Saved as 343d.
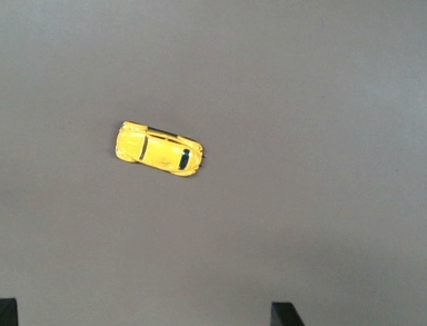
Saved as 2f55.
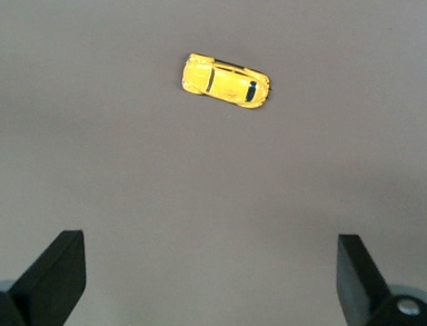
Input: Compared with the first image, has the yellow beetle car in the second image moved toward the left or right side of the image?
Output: right
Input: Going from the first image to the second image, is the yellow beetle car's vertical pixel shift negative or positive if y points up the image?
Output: positive
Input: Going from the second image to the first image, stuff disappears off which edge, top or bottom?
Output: bottom
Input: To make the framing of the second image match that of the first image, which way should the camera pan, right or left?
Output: right
